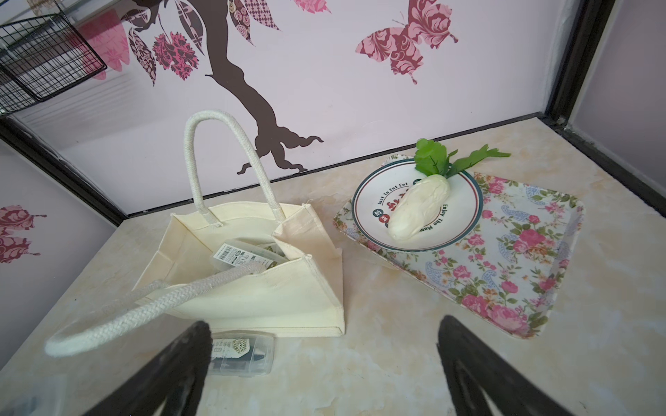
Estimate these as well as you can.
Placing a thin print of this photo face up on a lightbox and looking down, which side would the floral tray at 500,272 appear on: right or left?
right
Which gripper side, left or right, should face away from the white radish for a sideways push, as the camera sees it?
left
